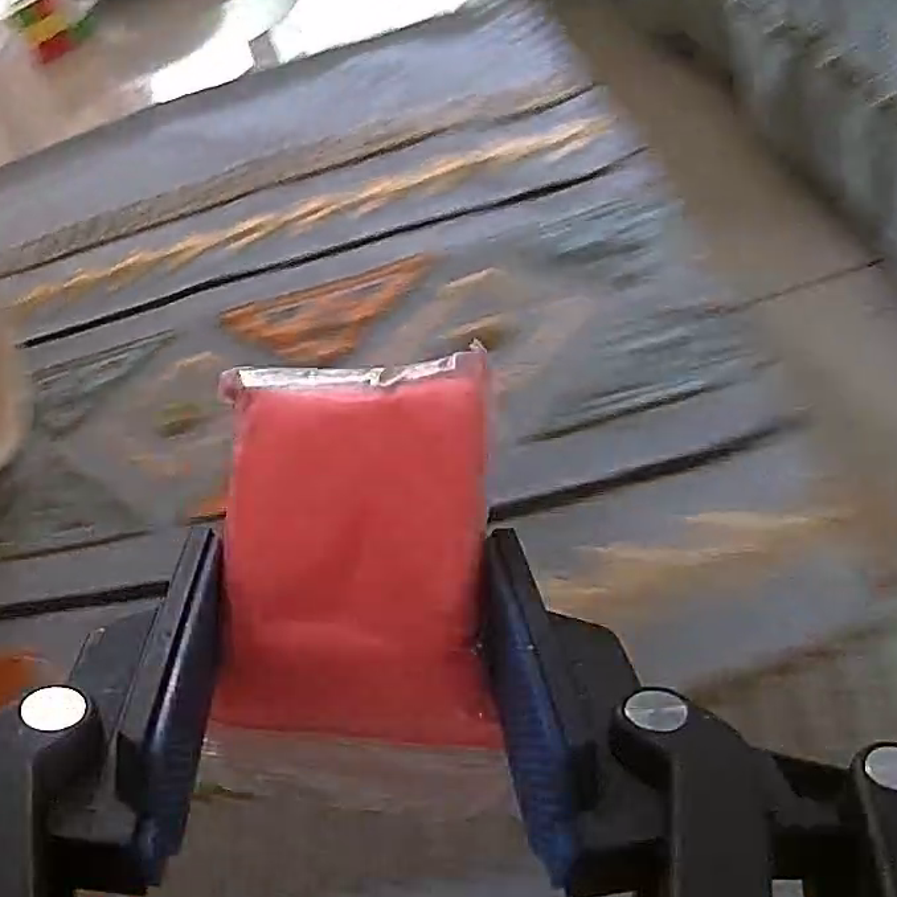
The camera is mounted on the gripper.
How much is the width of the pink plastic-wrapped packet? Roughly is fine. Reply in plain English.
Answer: To grasp the pink plastic-wrapped packet, the gripper must open about 4 centimetres.
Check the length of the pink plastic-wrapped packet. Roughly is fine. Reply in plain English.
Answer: Taking its longest dimension, the pink plastic-wrapped packet measures about 5 centimetres.
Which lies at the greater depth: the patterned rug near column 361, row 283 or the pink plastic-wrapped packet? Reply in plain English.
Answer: In terms of distance to the camera, between the patterned rug and the pink plastic-wrapped packet the larger belongs to the patterned rug.
